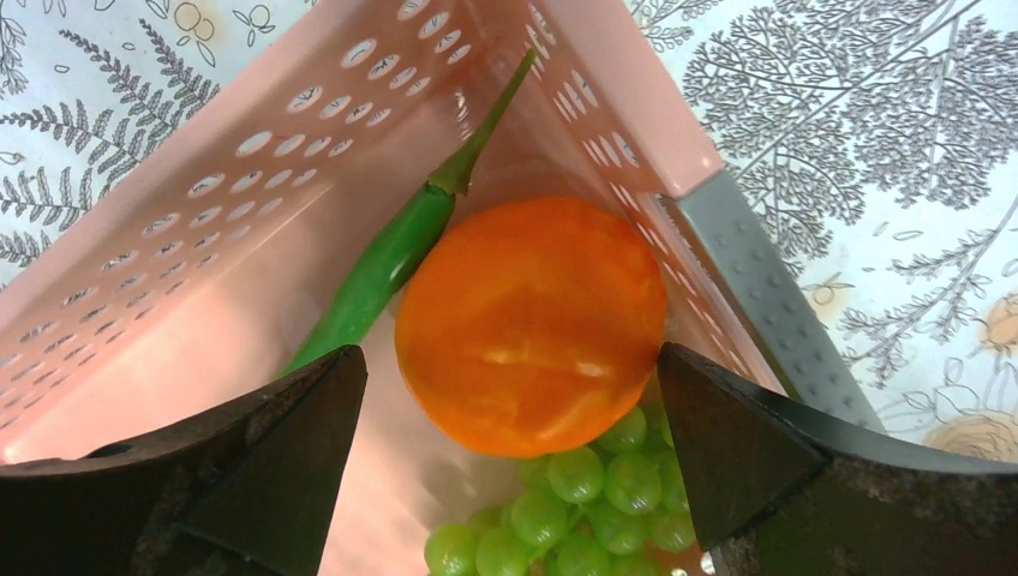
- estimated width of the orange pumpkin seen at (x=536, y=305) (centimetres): 7.9
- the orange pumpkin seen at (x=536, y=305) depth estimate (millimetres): 135
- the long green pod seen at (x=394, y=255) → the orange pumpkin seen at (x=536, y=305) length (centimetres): 5.1
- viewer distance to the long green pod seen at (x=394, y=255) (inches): 6.3
